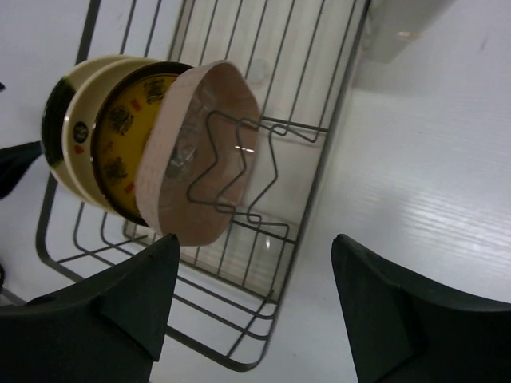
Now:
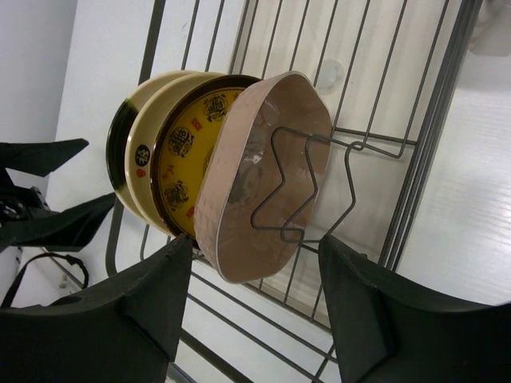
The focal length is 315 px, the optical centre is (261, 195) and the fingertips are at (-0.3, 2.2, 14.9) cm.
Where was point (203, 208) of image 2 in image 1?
[142, 183]
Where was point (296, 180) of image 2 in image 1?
[228, 160]
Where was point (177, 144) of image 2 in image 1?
[117, 122]
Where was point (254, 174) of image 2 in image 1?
[190, 153]
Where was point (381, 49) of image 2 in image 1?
[300, 54]
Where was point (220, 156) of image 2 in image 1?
[158, 134]
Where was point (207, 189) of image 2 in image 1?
[146, 165]
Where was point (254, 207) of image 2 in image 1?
[189, 183]
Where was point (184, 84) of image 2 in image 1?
[123, 67]
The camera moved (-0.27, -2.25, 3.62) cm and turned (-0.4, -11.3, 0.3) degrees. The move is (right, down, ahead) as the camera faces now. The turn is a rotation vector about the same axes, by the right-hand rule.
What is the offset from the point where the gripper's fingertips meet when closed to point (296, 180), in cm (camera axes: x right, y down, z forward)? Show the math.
Match in image 1: (228, 160)
Lens distortion: small
Corrected for the turn = (228, 160) rotated by (0.4, 11.3, -0.3) degrees = (290, 158)
Shift in y = 158 - 180 = -22 px
Pixels from centre = 158 - 195 = -37 px
Depth = (focal length * move down - pixels from centre * move ahead) / shift = (315 * (-2.25) - (-37) * 3.62) / (-22) = (-708.75 - (-133.94)) / (-22) = -574.81 / (-22) = 26.1 cm
Right of the camera = (x - centre x) * depth / focal length = (296 - 261) * 26.1 / 315 = 2.9 cm
Down from the camera = (y - centre y) * depth / focal length = (180 - 195) * 26.1 / 315 = -1.2 cm
Offset = (right, down, depth) - fingertips = (2.9, -1.2, 26.1) - (-0.3, 2.2, 14.9) = (3.2, -3.4, 11.2) cm
Between the fingers? no
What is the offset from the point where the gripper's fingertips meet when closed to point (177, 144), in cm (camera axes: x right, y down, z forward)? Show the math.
Match in image 1: (117, 122)
Lens distortion: small
Corrected for the turn = (117, 122) rotated by (0.4, 11.3, -0.3) degrees = (186, 125)
Shift in y = 125 - 144 = -19 px
Pixels from centre = 125 - 195 = -70 px
Depth = (focal length * move down - pixels from centre * move ahead) / shift = (315 * (-2.25) - (-70) * 3.62) / (-19) = (-708.75 - (-253.4)) / (-19) = -455.35 / (-19) = 24.0 cm
Right of the camera = (x - centre x) * depth / focal length = (177 - 261) * 24.0 / 315 = -6.4 cm
Down from the camera = (y - centre y) * depth / focal length = (144 - 195) * 24.0 / 315 = -3.9 cm
Offset = (right, down, depth) - fingertips = (-6.4, -3.9, 24.0) - (-0.3, 2.2, 14.9) = (-6.1, -6.1, 9.1) cm
Between the fingers? no
